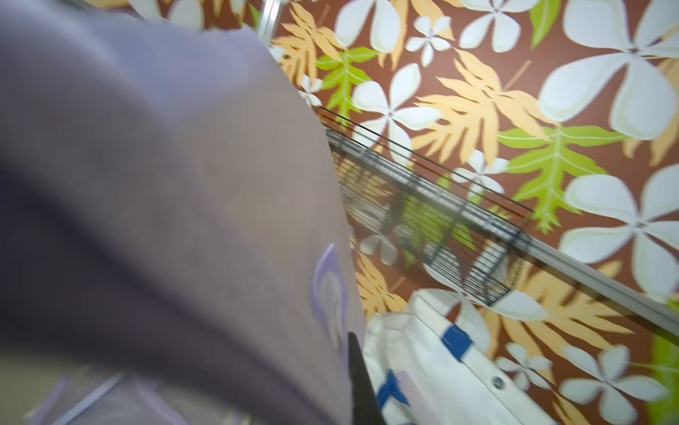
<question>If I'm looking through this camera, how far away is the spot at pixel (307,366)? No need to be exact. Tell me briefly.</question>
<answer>Approximately 8 centimetres.</answer>
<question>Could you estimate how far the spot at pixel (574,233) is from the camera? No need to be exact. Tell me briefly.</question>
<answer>About 46 centimetres.</answer>
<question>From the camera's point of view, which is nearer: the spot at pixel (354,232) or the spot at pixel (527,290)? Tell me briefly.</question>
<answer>The spot at pixel (527,290) is closest.</answer>
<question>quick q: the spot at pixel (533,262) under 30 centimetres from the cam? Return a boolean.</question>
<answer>False</answer>
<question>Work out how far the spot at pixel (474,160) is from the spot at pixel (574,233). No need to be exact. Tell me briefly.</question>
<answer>About 22 centimetres apart.</answer>
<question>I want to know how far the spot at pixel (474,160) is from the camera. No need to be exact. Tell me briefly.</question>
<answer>52 centimetres or so.</answer>
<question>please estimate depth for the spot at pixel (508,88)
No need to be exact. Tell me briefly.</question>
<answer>Looks like 48 centimetres.</answer>
